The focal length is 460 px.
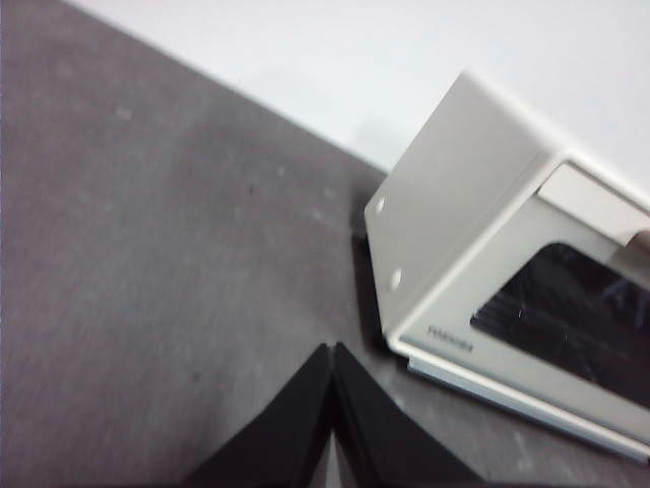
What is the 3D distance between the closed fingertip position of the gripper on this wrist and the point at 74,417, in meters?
0.160

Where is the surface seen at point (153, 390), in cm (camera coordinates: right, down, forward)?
(-9.5, 7.8, 24.7)

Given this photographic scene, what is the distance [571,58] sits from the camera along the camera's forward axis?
68.3 centimetres

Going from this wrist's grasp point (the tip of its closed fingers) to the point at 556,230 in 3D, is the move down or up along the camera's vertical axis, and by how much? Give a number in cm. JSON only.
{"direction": "up", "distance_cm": 3.9}

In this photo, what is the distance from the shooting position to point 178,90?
22.33 inches

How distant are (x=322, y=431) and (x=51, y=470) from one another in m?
0.159

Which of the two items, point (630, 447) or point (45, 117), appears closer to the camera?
point (45, 117)

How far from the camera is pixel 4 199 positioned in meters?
0.292

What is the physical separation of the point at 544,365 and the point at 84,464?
31.4 cm

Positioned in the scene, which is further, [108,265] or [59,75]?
[59,75]

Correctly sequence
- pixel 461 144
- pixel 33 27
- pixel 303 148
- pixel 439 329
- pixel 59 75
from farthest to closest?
pixel 303 148 > pixel 33 27 > pixel 59 75 > pixel 461 144 > pixel 439 329

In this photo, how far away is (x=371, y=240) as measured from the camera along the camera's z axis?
0.449m

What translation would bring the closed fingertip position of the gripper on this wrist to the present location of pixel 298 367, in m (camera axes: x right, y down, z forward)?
(-0.025, 0.055, 0.193)

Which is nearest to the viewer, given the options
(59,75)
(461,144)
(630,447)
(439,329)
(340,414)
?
(340,414)

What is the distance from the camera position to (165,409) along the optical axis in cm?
24.2

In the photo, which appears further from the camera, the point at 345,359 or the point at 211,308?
the point at 211,308

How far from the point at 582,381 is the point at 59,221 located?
0.403 meters

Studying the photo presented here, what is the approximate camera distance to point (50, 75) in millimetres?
435

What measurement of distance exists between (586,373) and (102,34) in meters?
0.644

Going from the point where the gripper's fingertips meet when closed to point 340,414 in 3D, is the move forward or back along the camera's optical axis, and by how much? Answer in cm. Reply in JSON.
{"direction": "back", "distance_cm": 2.0}

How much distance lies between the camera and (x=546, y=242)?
293 millimetres

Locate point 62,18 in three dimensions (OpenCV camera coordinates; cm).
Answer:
(-32.1, -26.9, 54.9)

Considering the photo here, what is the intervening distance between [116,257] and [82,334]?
0.225 feet

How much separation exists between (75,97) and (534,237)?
413mm

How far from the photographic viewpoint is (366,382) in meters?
0.096

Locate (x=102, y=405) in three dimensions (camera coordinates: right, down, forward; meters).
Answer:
(-0.113, 0.079, 0.227)

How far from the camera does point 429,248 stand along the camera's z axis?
0.339m
